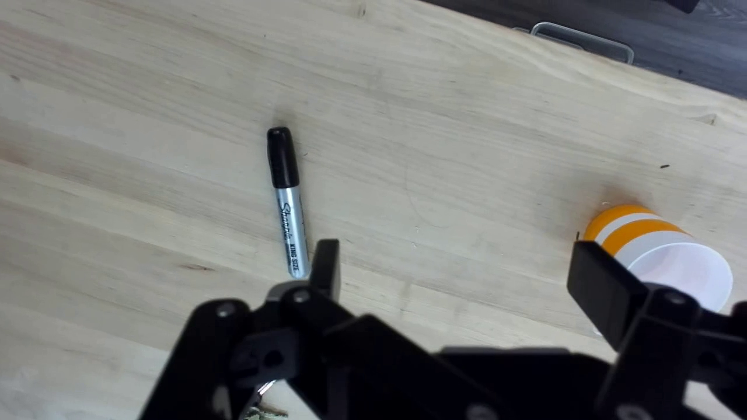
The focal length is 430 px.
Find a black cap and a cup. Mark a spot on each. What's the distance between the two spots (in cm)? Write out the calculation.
Black cap: pixel (281, 153), depth ≈ 35.8 cm
Cup: pixel (670, 261), depth ≈ 29.5 cm
Offset in the image plane ≈ 29.3 cm
Depth offset = 35.8 - 29.5 = 6.3 cm
Straight-line distance = √(offset in the image plane² + depth offset²) = √(29.3² + 6.3²) = 30.0 cm
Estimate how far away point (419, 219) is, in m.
0.388
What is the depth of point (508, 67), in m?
0.334
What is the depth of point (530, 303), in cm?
40.6
